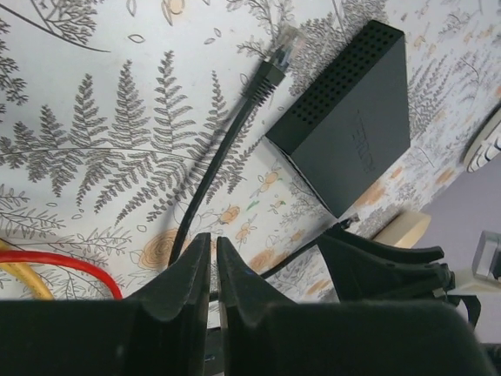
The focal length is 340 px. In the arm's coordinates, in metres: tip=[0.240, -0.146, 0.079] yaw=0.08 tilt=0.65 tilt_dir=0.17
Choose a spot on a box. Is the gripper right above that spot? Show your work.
Box: at (353, 119)
Spot straight below the gripper: (143, 165)
Error right in the picture: about 0.142 m
Error up in the picture: about -0.009 m, after correcting for the viewing angle (in raw pixels, the point is above the landing spot)
Picture right, in the arm's axes = (cos(yaw), sin(yaw)) = (cos(0.08), sin(0.08)) = (0.997, 0.080)
Picture up, in the arm's axes = (-sin(yaw), cos(yaw)) = (-0.080, 0.997)
Move = error right * picture right + error up * picture up = 0.142 * (0.997, 0.080) + (-0.009) * (-0.080, 0.997) = (0.142, 0.002) m
Target = tip + move = (0.240, -0.146) + (0.142, 0.002) = (0.382, -0.144) m
Distance to move = sqrt(0.142^2 + 0.002^2) = 0.142 m
Lined up (within 0.02 m)? 0.142 >= 0.02, so no
